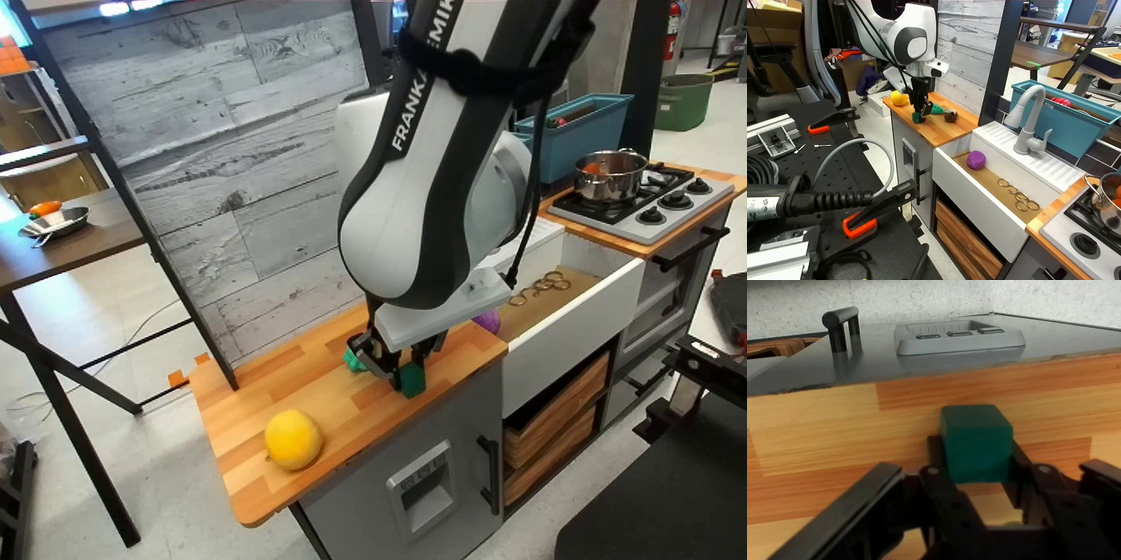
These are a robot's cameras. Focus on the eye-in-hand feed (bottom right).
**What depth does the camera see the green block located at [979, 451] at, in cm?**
14.4

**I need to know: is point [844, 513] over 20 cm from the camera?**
Nope.

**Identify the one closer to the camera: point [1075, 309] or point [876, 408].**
point [876, 408]

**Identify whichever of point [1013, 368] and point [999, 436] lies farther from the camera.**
point [1013, 368]

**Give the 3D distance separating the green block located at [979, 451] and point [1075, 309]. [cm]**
73.2

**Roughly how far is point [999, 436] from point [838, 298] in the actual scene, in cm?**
66.0

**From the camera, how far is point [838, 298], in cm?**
69.2

